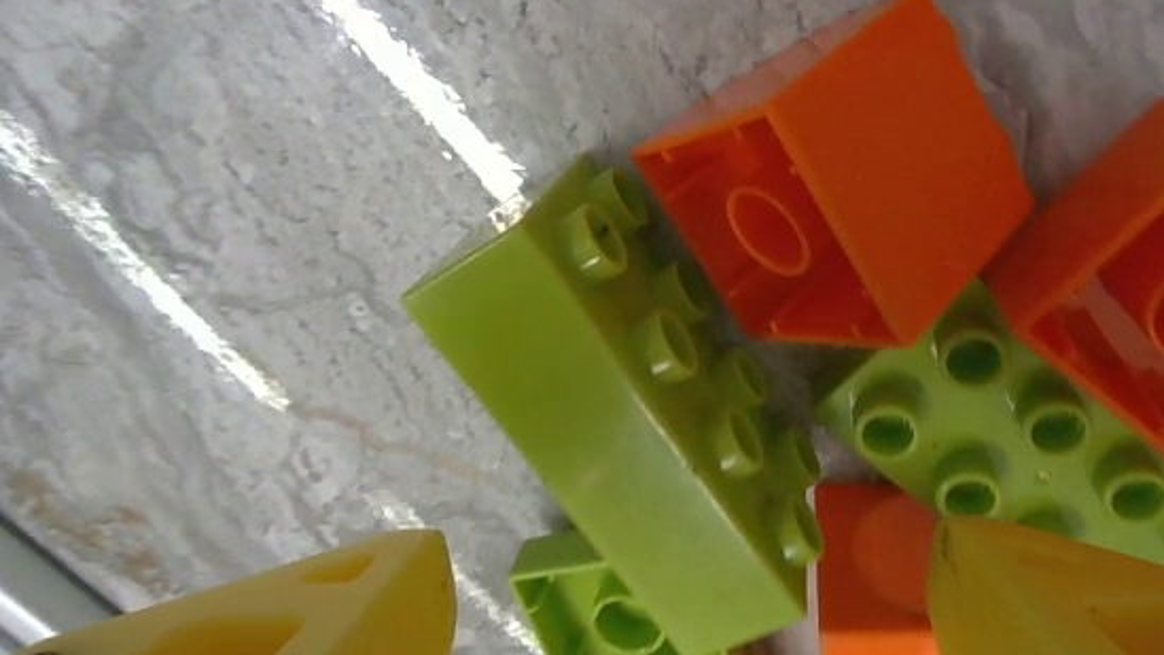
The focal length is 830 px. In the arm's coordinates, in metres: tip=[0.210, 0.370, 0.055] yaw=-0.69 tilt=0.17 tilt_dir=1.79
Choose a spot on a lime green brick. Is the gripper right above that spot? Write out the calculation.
Lime green brick: pixel (615, 418)
Where the gripper would land: (700, 507)
Error right in the picture ~ -0.010 m
Error up in the picture ~ 0.012 m
Picture right, in the arm's axes = (cos(yaw), sin(yaw)) = (cos(-0.69), sin(-0.69)) = (0.771, -0.637)
Picture up, in the arm's axes = (-sin(yaw), cos(yaw)) = (0.637, 0.771)
Move = error right * picture right + error up * picture up = -0.010 * (0.771, -0.637) + 0.012 * (0.637, 0.771) = (0.000, 0.016) m
Goal = tip + move = (0.210, 0.370) + (0.000, 0.016) = (0.210, 0.386) m
Length of the move = sqrt(0.000**2 + 0.016**2) = 0.016 m
Lined up (within 0.02 m)? 0.016 < 0.02, so yes
